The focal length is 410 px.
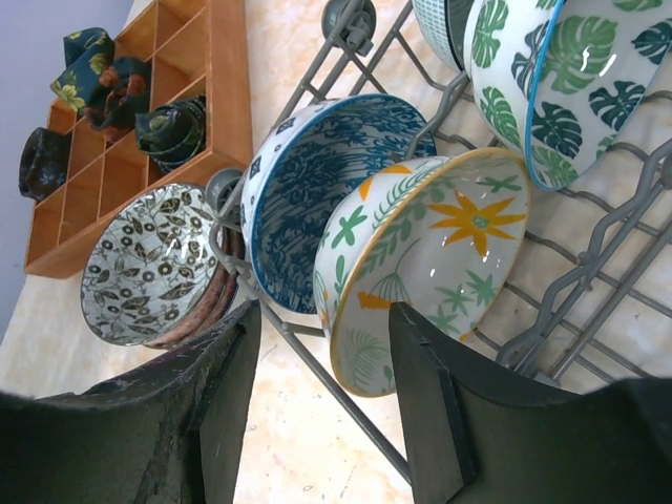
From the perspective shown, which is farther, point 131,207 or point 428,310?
point 131,207

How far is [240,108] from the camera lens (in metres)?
0.38

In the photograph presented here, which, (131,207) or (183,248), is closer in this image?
(131,207)

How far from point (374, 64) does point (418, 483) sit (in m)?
0.22

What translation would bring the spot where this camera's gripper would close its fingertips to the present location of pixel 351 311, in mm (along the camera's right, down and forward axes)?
(11, 8, 58)

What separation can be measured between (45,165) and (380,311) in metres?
0.46

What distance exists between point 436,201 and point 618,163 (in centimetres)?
9.4

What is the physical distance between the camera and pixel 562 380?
0.20 m

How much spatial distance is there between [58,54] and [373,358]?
704 millimetres

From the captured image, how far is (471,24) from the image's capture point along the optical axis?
171mm

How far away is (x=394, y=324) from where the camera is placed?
133mm

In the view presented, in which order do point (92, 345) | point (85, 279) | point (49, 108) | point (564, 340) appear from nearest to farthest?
point (564, 340)
point (85, 279)
point (92, 345)
point (49, 108)

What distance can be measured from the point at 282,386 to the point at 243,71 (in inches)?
11.78

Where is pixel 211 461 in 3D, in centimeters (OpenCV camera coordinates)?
(-2.6, 4.3, 8.5)

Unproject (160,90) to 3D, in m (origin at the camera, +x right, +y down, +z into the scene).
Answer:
(-0.180, -0.169, 0.419)

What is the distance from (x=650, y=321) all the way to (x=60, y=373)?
566 mm

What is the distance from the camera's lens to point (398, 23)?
237 millimetres

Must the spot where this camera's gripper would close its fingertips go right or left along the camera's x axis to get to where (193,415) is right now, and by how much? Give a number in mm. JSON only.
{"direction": "left", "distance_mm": 22}

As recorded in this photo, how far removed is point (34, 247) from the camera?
1.665 ft

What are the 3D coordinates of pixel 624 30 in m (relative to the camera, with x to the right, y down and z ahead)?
(0.136, -0.106, 0.192)

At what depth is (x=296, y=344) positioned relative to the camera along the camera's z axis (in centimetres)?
17.7

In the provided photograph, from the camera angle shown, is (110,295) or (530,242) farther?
(110,295)

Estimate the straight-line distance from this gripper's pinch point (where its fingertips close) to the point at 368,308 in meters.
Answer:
0.07

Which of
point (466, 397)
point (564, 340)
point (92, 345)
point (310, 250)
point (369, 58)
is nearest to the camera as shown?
point (466, 397)

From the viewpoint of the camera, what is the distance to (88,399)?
0.216 ft

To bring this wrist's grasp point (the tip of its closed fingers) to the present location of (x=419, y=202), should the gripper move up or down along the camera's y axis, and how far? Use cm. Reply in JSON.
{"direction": "up", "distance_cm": 4.7}

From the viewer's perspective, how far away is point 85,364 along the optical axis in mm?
454
